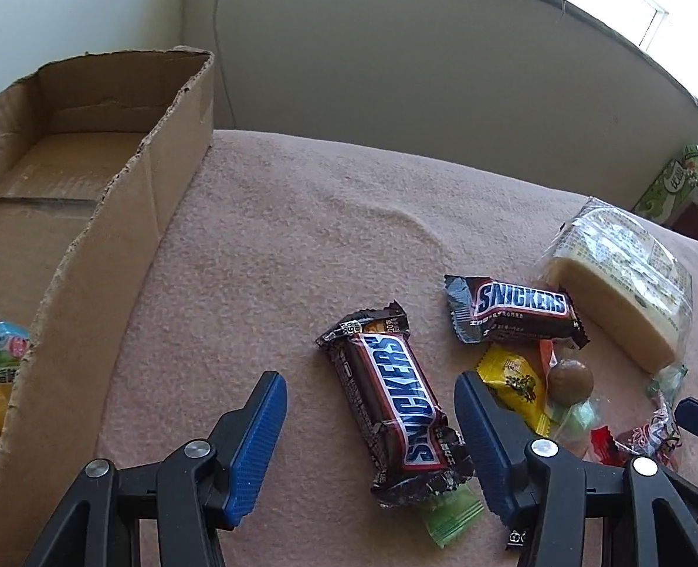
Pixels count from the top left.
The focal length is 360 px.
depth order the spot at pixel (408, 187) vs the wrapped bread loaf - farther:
the spot at pixel (408, 187)
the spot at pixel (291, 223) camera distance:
181 millimeters
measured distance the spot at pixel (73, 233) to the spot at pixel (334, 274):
141 millimeters
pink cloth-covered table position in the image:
(318, 247)
